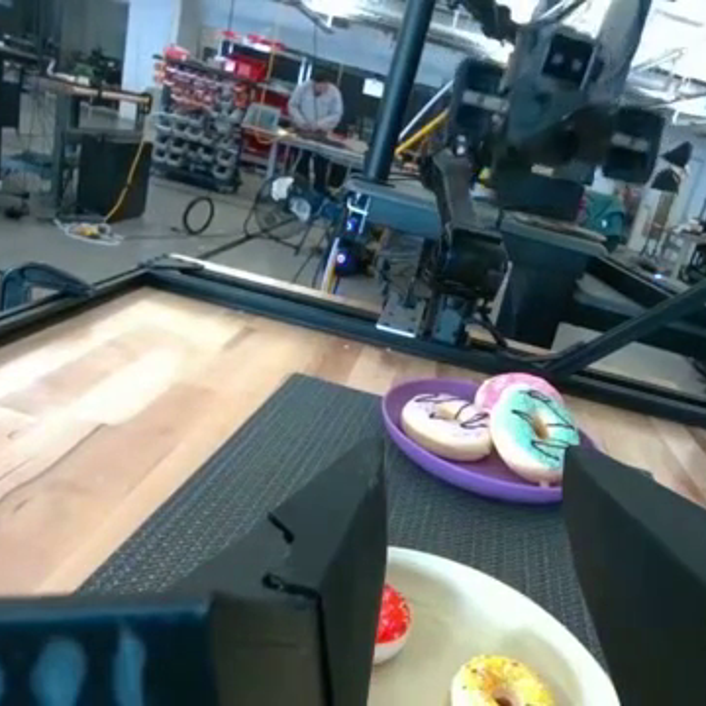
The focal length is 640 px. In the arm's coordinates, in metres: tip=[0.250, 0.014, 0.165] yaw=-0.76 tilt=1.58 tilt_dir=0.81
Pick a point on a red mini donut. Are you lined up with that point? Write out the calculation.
Red mini donut: at (393, 628)
Going straight down, the gripper lands: below the image
Gap right in the image ≈ 0.013 m
Gap up in the image ≈ 0.135 m
Image right, in the arm's axes = (cos(yaw), sin(yaw)) = (cos(-0.76), sin(-0.76)) = (0.725, -0.689)
Image up, in the arm's axes = (-sin(yaw), cos(yaw)) = (0.689, 0.725)
Move = gap right × image right + gap up × image up = 0.013 × (0.725, -0.689) + 0.135 × (0.689, 0.725) = (0.102, 0.089) m
Target = tip + move = (0.250, 0.014) + (0.102, 0.089) = (0.352, 0.103) m
Length of the move = √(0.102² + 0.089²) = 0.135 m
Lined up (within 0.02 m)? 0.135 ≥ 0.02, so no
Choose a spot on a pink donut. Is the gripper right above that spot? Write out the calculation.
Pink donut: at (485, 399)
Going straight down, the gripper lands: below the image
Gap right in the image ≈ 0.075 m
Gap up in the image ≈ 0.398 m
Image right, in the arm's axes = (cos(yaw), sin(yaw)) = (cos(-0.76), sin(-0.76)) = (0.725, -0.689)
Image up, in the arm's axes = (-sin(yaw), cos(yaw)) = (0.689, 0.725)
Move = gap right × image right + gap up × image up = 0.075 × (0.725, -0.689) + 0.398 × (0.689, 0.725) = (0.329, 0.237) m
Target = tip + move = (0.250, 0.014) + (0.329, 0.237) = (0.579, 0.251) m
Length of the move = √(0.329² + 0.237²) = 0.405 m
Lined up (within 0.02 m)? 0.405 ≥ 0.02, so no
